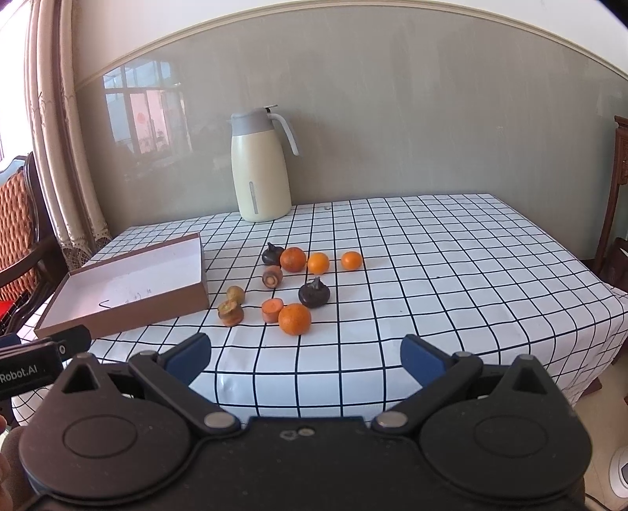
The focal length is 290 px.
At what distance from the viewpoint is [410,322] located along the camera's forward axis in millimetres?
345

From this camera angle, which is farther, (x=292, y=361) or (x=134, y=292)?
(x=134, y=292)

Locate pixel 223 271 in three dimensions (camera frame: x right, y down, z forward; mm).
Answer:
(-152, 10, 514)

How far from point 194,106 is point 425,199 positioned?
675mm

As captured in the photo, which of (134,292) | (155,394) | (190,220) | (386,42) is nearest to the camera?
(155,394)

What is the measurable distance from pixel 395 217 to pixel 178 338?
20.22 inches

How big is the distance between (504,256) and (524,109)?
560mm

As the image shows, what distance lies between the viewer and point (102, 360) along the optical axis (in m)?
0.330

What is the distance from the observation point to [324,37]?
1.881 feet

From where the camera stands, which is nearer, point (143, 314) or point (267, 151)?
point (143, 314)

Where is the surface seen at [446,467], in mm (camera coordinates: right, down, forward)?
(25, 37, 40)

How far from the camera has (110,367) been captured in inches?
2.93

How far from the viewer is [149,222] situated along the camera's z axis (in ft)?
2.765

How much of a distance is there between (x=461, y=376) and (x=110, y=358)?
0.430 m

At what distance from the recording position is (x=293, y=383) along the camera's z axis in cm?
29.7

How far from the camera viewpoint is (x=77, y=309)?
0.438 m

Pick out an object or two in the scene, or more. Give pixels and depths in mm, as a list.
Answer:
- large orange (294, 319): 341 mm
- tabletop (451, 251): 479 mm
- cream thermos jug (259, 173): 642 mm

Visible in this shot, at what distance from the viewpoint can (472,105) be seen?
0.623m
